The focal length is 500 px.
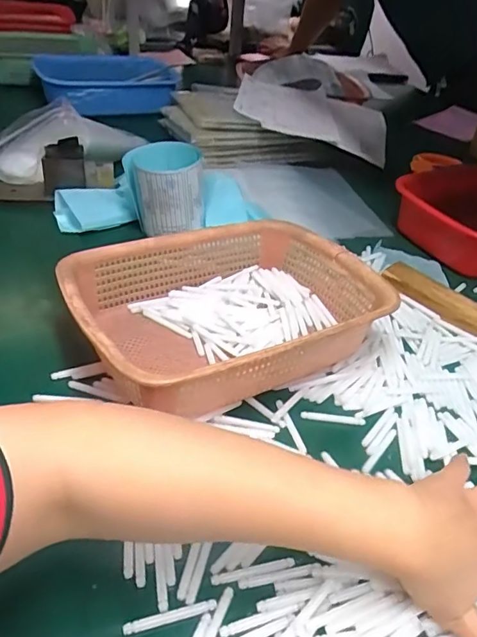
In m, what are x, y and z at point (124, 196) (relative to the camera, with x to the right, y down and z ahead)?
(-0.163, -0.174, 0.716)

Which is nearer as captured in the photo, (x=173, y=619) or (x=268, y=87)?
(x=173, y=619)

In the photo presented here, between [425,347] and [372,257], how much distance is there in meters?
0.182

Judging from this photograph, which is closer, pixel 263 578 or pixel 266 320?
pixel 263 578

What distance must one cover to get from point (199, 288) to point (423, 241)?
0.343 meters

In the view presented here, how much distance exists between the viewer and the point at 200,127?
0.862 m

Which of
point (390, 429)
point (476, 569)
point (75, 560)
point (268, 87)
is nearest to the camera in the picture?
point (476, 569)

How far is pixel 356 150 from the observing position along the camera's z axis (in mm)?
872

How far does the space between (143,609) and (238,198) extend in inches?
21.03

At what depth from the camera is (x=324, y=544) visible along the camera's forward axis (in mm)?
261

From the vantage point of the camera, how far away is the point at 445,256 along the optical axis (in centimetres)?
68.8

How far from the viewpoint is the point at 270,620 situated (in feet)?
1.030

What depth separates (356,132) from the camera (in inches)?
35.32

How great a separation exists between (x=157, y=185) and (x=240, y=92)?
1.313ft

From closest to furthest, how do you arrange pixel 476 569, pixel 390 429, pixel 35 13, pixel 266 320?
pixel 476 569 → pixel 390 429 → pixel 266 320 → pixel 35 13

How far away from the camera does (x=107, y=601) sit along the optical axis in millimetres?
317

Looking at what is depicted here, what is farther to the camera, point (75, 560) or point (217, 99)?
point (217, 99)

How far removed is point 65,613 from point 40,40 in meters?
1.177

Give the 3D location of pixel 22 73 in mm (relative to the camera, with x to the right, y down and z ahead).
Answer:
(-435, -493, 1014)

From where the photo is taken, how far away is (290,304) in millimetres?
559

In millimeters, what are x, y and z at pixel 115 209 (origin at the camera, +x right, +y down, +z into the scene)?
(-172, -152, 699)

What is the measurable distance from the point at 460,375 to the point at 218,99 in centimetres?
65.0

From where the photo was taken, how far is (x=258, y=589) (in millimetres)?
330
